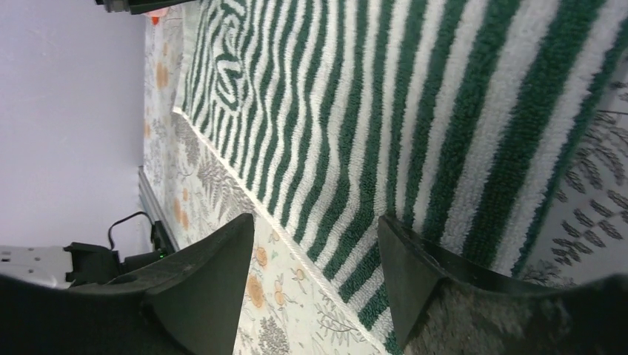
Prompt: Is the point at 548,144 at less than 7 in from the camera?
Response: yes

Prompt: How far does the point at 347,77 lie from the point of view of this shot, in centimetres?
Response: It's 16.3 cm away.

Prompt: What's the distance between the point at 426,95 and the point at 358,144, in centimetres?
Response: About 4.2 cm, straight-line.

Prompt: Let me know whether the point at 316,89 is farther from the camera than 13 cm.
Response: yes

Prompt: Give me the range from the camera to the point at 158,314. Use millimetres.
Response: Looks like 61 mm.

